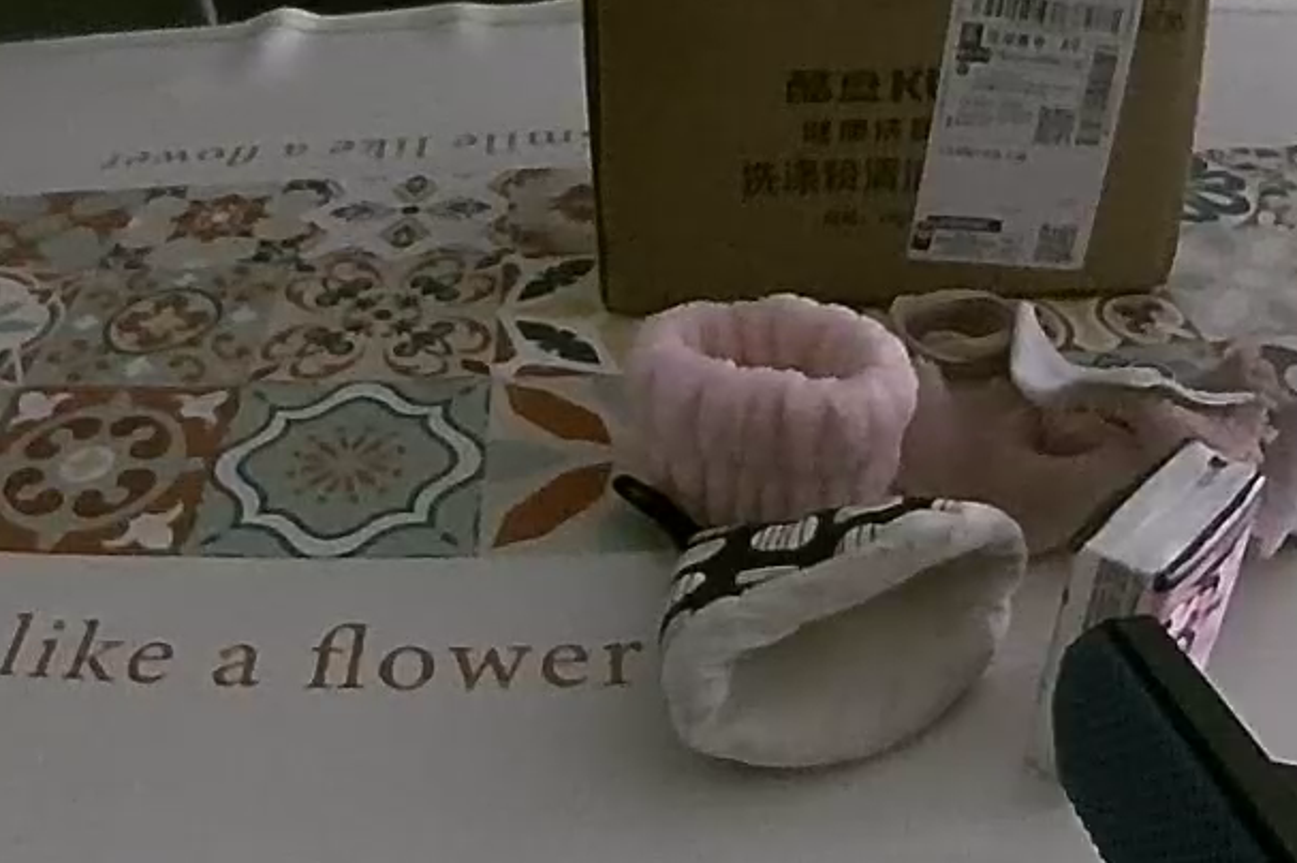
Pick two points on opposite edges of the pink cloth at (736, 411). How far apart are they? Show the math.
Real size ≈ 8.4 cm
Opposite edges: (624, 421), (916, 397)
Apparent size = sqrt((916 - 624)^2 + (421 - 397)^2) = 293 px
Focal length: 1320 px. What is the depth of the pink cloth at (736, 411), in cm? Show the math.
Distance = focal length * real size / apparent size = 1320 * 8.4 / 293 = 37.8 cm
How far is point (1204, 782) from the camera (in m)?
0.08
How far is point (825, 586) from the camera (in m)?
0.29
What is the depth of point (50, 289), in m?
0.56
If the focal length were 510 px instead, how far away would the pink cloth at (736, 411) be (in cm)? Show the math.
Distance = focal length * real size / apparent size = 510 * 8.4 / 293 = 14.6 cm
